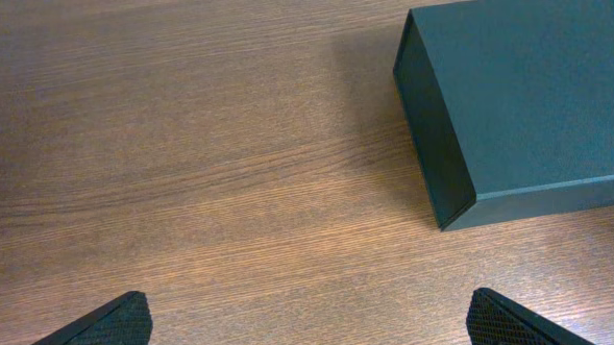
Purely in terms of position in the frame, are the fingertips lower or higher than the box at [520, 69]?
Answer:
lower
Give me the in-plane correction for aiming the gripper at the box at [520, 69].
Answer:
right: 16.6 centimeters, up: 4.0 centimeters
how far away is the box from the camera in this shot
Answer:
26.5 centimeters
